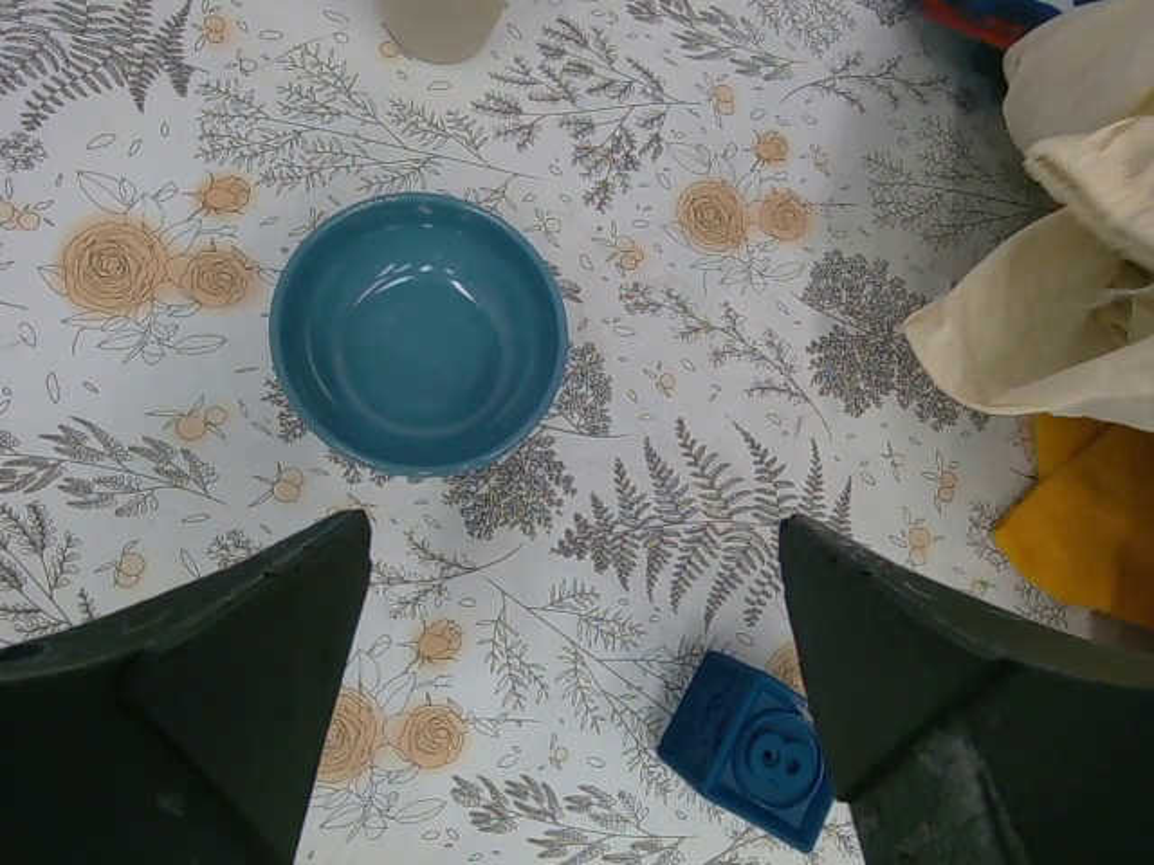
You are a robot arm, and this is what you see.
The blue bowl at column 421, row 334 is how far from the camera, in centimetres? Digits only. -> 31.2
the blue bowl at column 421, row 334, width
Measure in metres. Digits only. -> 0.116
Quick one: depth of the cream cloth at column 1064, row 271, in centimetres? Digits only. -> 29.4
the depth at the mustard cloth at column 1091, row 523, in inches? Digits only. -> 14.4
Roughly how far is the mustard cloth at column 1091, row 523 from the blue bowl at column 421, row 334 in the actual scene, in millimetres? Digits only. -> 356
